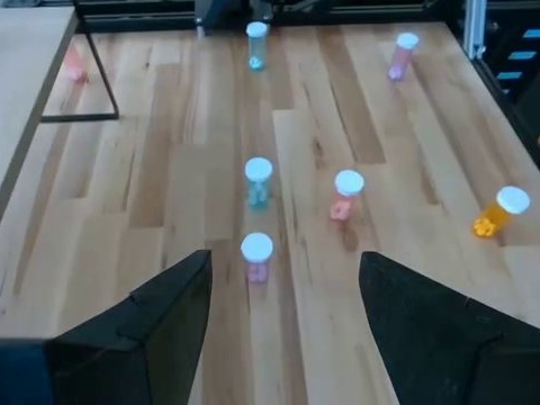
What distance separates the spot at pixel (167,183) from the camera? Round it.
~42 centimetres
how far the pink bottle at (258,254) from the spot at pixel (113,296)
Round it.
~15 centimetres
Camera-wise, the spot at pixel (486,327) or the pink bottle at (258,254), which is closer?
The spot at pixel (486,327)
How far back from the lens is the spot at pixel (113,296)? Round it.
~34 centimetres
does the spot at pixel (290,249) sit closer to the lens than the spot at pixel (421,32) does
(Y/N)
Y
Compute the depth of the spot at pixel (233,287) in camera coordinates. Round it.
~35 centimetres
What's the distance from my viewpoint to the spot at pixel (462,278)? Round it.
~37 centimetres
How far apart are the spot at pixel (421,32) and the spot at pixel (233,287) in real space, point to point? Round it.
~53 centimetres
